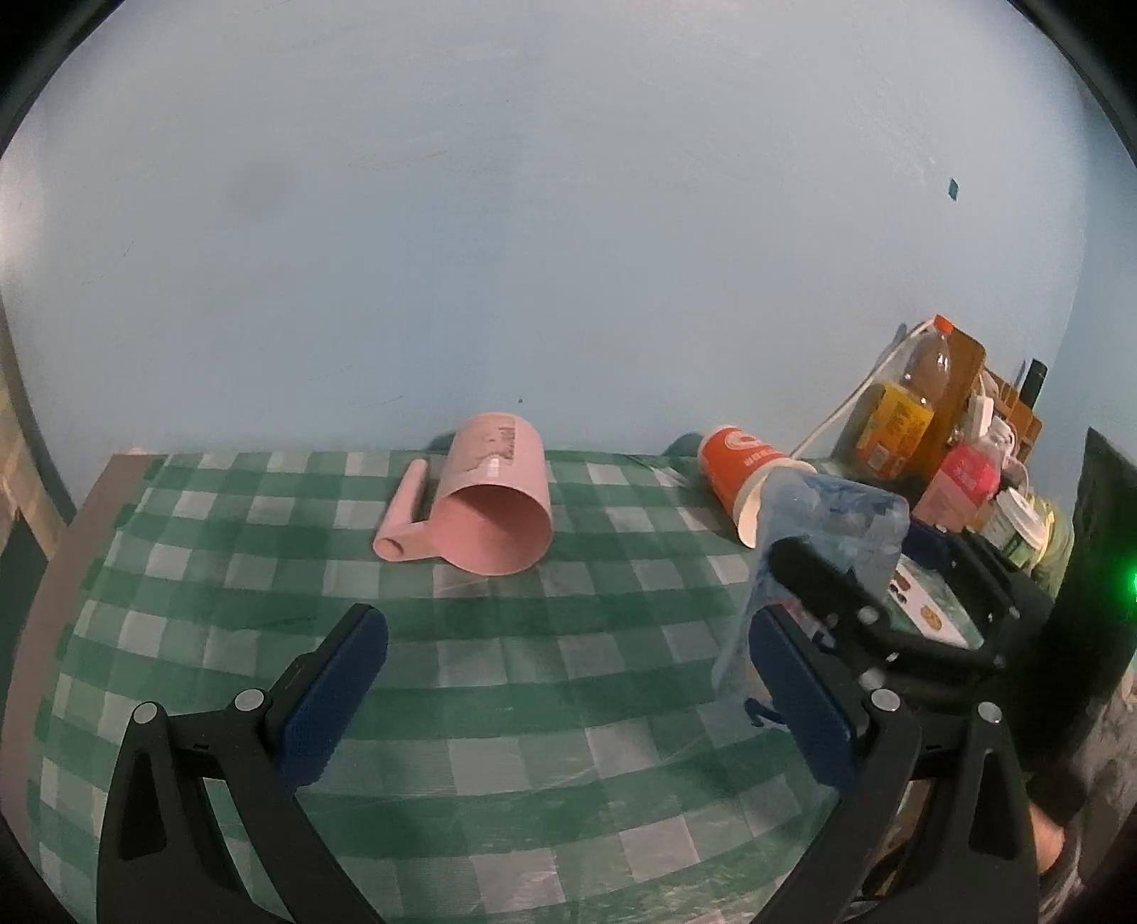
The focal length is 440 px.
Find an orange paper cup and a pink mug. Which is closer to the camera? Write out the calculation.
Orange paper cup: at (736, 460), depth ≈ 36.0 cm
Pink mug: at (491, 521), depth ≈ 30.1 cm
Compare the depths: 30.1 < 36.0
Answer: pink mug
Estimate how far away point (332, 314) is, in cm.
27.2
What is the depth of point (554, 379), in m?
0.367
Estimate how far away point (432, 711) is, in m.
0.190
